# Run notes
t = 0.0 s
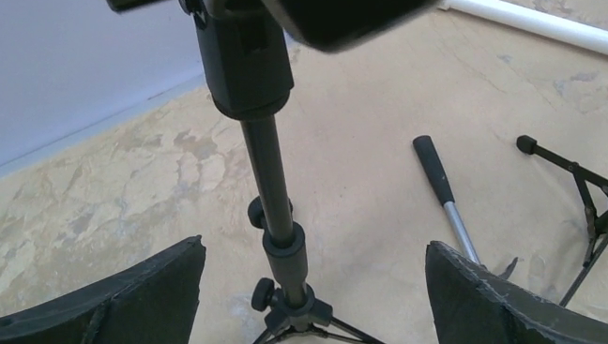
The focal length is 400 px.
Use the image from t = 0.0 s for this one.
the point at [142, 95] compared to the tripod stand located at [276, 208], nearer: The tripod stand located at [276, 208]
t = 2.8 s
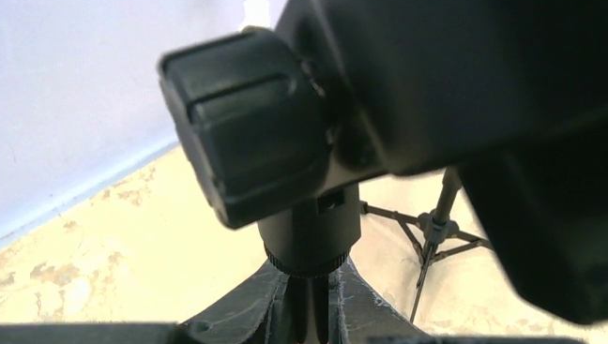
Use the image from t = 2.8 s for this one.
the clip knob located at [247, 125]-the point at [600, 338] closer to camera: The clip knob located at [247, 125]
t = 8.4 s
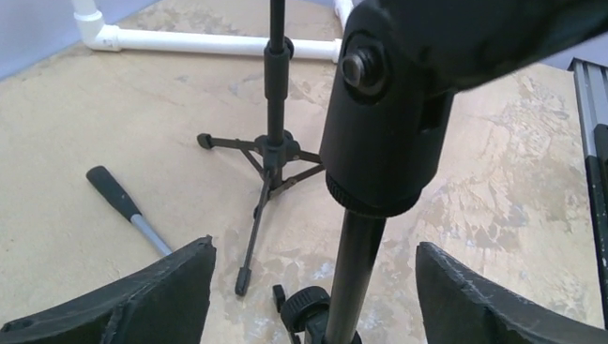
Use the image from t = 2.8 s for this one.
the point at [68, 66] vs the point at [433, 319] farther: The point at [68, 66]
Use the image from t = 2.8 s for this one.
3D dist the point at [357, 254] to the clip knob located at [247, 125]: 411 mm
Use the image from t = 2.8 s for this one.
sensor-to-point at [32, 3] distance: 415 mm
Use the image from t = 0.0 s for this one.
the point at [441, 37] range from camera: 511 mm
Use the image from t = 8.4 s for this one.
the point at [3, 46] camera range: 545 mm
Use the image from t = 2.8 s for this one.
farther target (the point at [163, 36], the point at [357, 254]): The point at [163, 36]
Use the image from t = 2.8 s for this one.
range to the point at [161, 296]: 403 mm
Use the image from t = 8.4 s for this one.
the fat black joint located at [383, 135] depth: 74 mm
